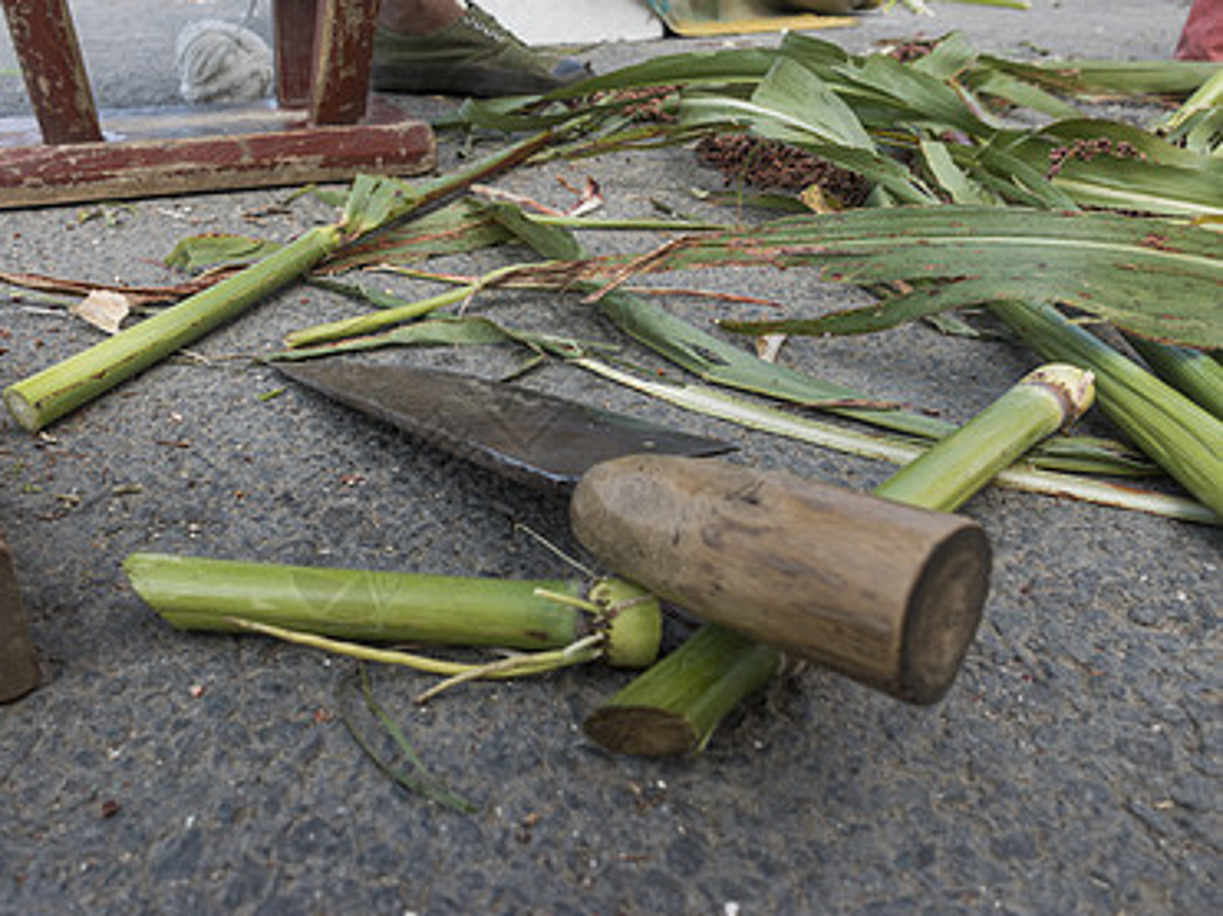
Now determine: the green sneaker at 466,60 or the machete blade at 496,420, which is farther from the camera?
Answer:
The green sneaker.
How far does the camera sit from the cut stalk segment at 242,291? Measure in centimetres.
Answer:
Maybe 77.7 cm.
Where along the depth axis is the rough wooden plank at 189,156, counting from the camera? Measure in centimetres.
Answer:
It's 98.8 cm away.
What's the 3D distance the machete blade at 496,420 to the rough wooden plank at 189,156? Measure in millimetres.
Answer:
Around 440 mm, point to point.
